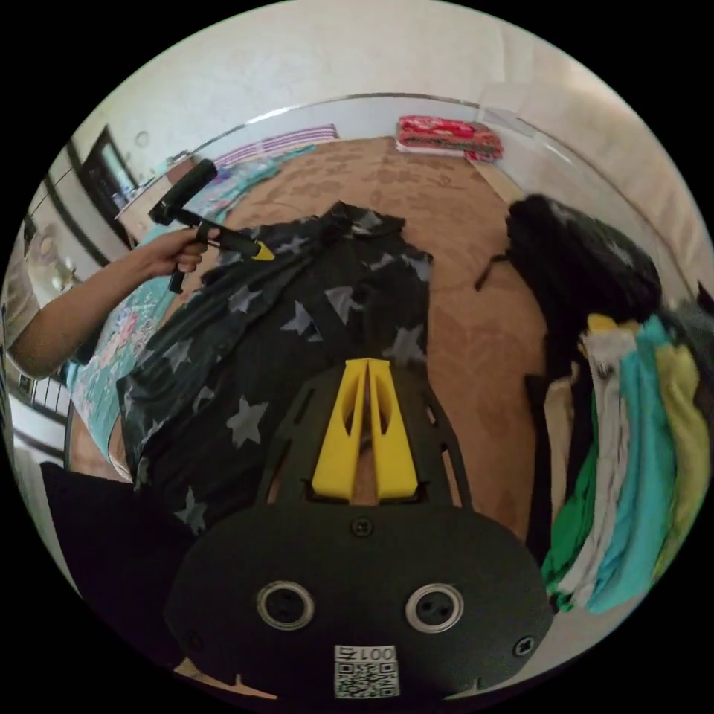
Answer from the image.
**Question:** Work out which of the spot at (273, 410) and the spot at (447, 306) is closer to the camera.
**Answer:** the spot at (273, 410)

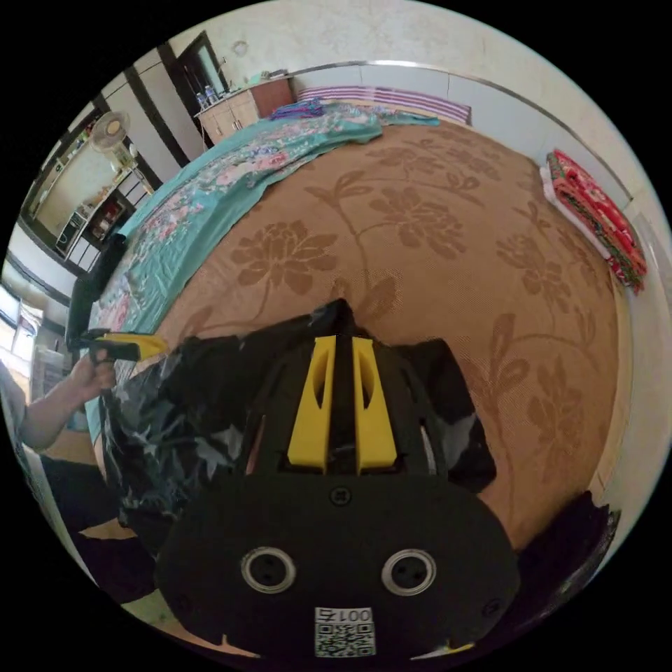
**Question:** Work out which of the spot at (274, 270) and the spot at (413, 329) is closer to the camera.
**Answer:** the spot at (413, 329)

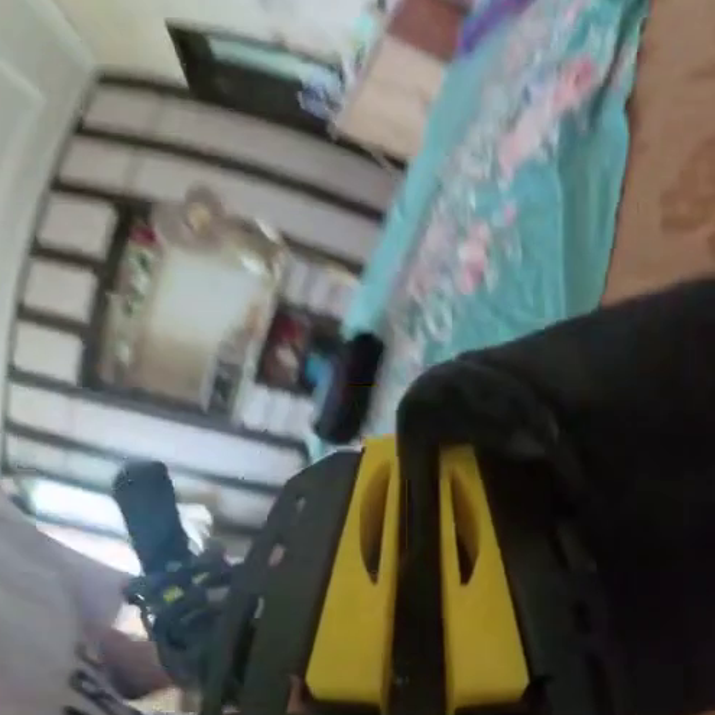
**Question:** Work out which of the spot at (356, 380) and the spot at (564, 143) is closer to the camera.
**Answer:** the spot at (564, 143)

